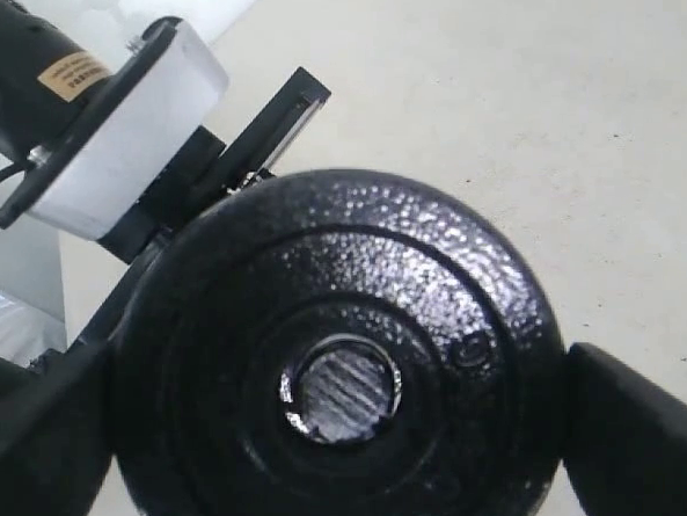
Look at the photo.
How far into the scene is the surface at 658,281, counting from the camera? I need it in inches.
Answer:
11.8 inches.
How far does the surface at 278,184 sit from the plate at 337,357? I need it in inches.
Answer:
1.2 inches.
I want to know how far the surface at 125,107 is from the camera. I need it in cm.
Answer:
17.0 centimetres.
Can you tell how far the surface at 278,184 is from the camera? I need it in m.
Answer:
0.096 metres.
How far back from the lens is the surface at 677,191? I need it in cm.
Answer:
32.1 centimetres.
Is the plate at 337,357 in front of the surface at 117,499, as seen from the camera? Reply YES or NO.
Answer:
YES.
